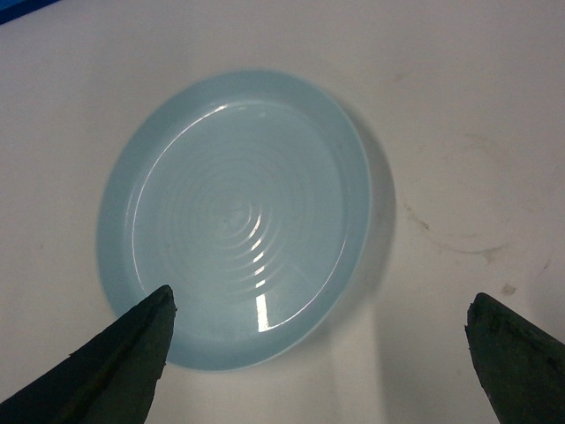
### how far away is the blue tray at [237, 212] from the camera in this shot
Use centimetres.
22.1 cm

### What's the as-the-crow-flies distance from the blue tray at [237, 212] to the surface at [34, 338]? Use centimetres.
18.1 cm

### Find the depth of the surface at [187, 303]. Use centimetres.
21.8 cm

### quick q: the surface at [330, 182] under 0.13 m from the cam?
no

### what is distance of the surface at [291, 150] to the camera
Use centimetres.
21.9 cm

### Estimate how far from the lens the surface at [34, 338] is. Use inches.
10.1 in

